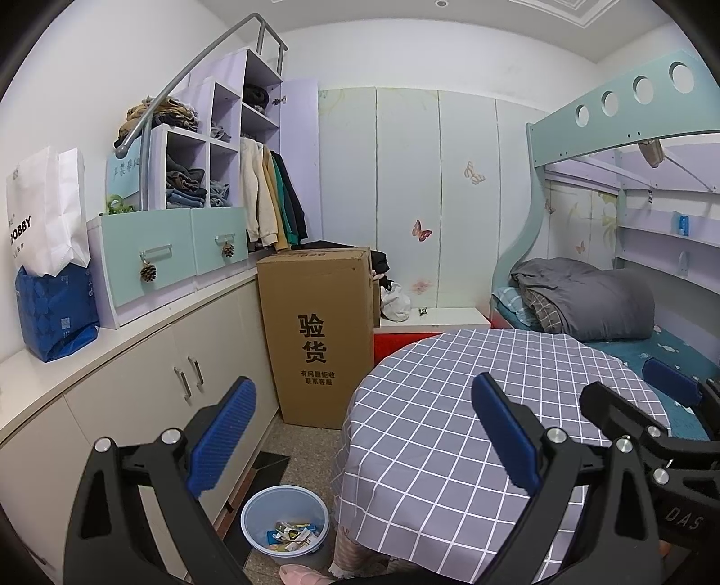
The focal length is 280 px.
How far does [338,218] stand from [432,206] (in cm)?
58.3

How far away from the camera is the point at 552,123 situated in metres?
1.032

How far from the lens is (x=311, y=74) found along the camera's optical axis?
138.8 cm

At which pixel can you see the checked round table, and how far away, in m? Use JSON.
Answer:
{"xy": [449, 404], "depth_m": 0.375}

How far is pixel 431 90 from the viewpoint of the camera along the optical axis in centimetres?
136.5

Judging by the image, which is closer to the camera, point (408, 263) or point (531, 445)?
point (531, 445)

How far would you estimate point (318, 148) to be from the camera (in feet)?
4.916

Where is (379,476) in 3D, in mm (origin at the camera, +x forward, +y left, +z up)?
(258, -19, -192)

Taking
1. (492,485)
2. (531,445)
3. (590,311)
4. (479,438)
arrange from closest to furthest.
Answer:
(531,445), (492,485), (479,438), (590,311)

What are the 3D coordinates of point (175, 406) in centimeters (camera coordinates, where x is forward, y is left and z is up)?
(58.6, 50.4, -28.6)

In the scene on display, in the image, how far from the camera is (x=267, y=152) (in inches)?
46.97

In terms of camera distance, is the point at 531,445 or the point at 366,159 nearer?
the point at 531,445

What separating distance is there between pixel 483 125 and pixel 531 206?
24.09 inches

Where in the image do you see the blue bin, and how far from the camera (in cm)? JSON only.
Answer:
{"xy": [285, 523], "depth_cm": 66.7}

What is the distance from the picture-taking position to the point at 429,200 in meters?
1.584

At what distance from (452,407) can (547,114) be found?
209.2 centimetres

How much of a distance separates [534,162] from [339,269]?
1476 millimetres

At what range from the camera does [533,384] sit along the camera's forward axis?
39.0cm

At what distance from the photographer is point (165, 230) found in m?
0.668
